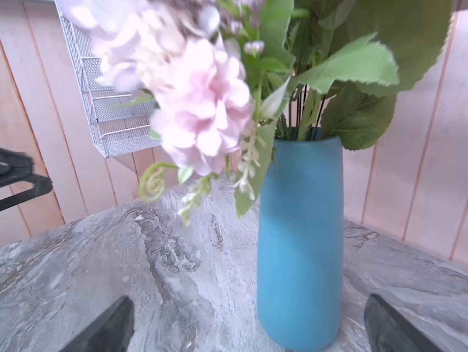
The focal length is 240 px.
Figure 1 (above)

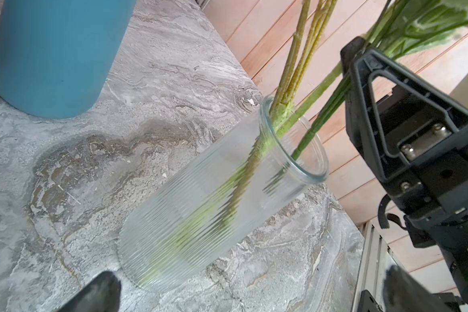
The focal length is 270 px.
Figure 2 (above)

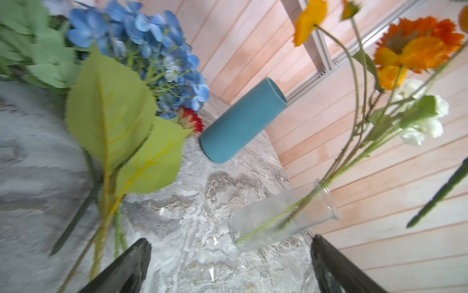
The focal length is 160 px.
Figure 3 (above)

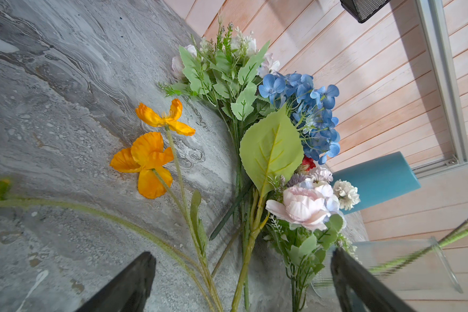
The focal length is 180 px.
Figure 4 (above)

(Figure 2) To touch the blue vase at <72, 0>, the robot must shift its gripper 0.132 metres left, 0.077 metres up and 0.165 metres forward.
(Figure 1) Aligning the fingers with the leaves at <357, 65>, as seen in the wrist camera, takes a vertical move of 0.080 metres up.
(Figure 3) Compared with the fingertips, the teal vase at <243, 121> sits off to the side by 0.034 metres right.
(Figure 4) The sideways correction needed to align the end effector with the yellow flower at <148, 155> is 0.096 metres left.
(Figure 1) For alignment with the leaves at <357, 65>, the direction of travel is right.
